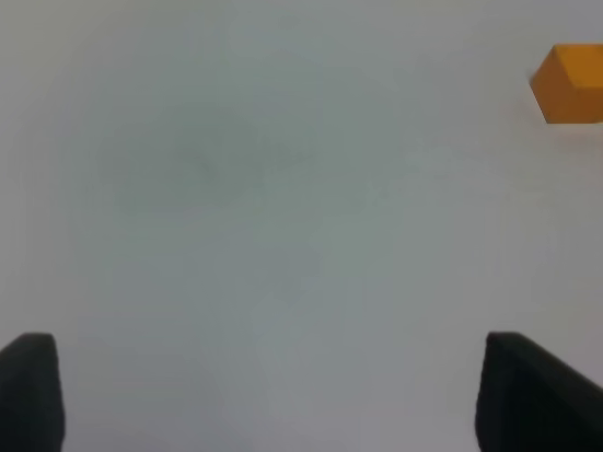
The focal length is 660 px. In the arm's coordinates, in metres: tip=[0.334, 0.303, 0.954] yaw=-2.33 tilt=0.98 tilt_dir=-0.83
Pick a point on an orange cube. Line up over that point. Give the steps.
Orange cube: pixel (570, 83)
Going straight down, the gripper lands: below the picture
Gap right in the picture ~ 0.220 m
Gap up in the picture ~ 0.250 m
Picture right, in the arm's axes = (cos(yaw), sin(yaw)) = (cos(-2.33), sin(-2.33)) = (-0.688, -0.725)
Picture up, in the arm's axes = (-sin(yaw), cos(yaw)) = (0.725, -0.688)
Move = gap right * picture right + gap up * picture up = 0.220 * (-0.688, -0.725) + 0.250 * (0.725, -0.688) = (0.030, -0.332) m
Target = tip + move = (0.334, 0.303) + (0.030, -0.332) = (0.364, -0.029) m
Distance to move = sqrt(0.030**2 + (-0.332)**2) = 0.333 m
Already lined up (within 0.02 m)? 0.333 >= 0.02, so no
